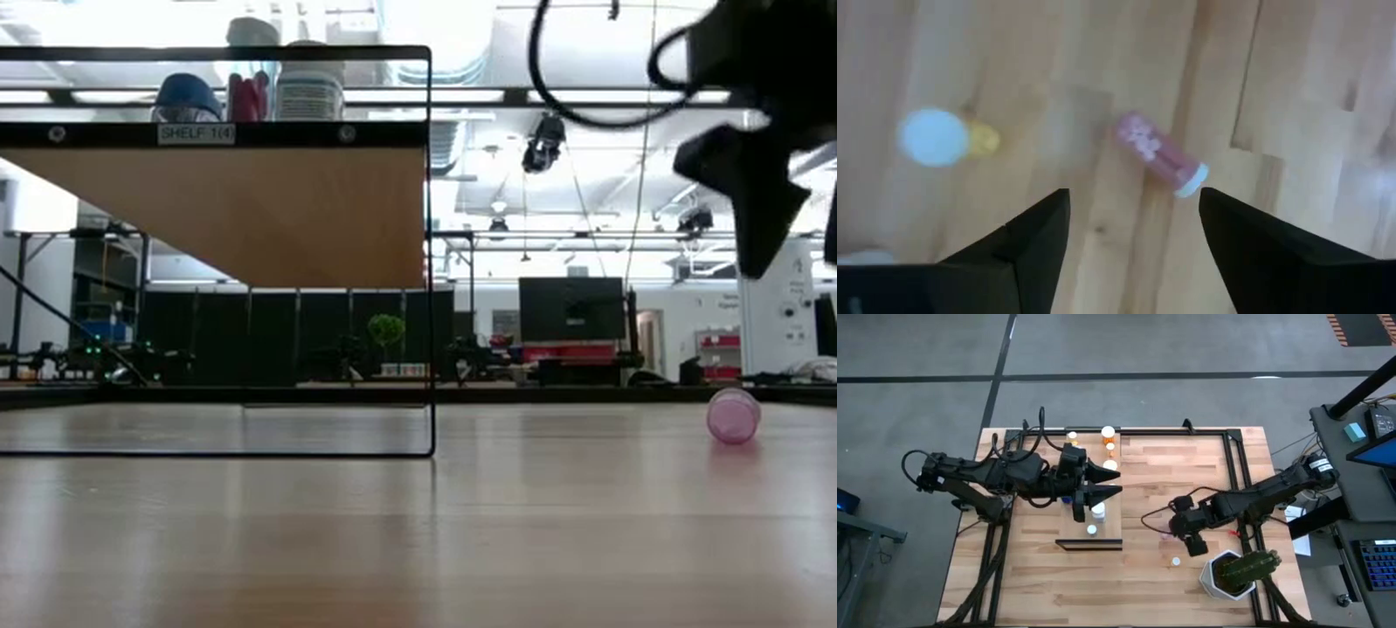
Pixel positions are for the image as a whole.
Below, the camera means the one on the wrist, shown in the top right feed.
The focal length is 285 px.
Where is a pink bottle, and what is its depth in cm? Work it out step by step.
Position in the image: (1160, 157)
Edge pixels: (1148, 167), (1171, 138)
Size in the image = √((1171 − 1148)² + (167 − 138)²) = 37 px
True size ≈ 2.4 cm
Depth = focal length × true size / size in the image = 285 × 2.4 / 37 = 18.5 cm
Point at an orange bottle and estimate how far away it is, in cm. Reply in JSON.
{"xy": [940, 138], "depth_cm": 12.4}
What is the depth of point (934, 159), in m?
0.122
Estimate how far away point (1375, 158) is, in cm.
20.4
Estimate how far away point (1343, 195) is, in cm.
20.2
